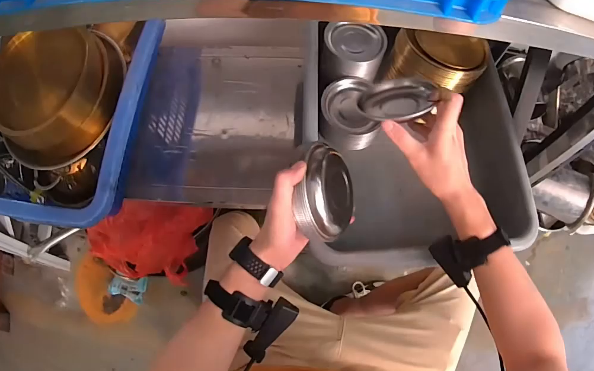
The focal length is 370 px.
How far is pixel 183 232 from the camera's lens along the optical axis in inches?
32.94

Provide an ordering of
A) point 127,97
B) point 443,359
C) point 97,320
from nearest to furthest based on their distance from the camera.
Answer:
point 127,97, point 443,359, point 97,320

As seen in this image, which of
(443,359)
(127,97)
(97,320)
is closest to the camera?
(127,97)

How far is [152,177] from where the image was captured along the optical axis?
69.0 centimetres

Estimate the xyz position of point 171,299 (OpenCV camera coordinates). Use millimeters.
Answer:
(-391, 353, 1034)

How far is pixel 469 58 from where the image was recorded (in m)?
0.572

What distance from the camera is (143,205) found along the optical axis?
80.1 cm

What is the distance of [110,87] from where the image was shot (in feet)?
1.798

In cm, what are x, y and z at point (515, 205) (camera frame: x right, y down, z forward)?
(34.8, 4.2, 51.2)

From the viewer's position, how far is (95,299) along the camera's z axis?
1055mm

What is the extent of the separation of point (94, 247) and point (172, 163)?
1.209 ft

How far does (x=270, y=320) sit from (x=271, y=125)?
0.399 metres

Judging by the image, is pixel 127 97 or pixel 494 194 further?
pixel 494 194

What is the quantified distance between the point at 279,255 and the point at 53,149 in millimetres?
451

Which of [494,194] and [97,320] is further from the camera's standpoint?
[97,320]

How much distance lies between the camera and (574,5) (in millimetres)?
215

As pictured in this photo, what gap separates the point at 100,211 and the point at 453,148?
462mm

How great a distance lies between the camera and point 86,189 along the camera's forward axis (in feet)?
1.740

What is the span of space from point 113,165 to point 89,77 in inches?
5.39

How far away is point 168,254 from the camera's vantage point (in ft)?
2.766

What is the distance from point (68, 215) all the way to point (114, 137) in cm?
12.9

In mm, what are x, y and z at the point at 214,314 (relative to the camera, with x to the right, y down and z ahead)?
(-100, 153, 404)
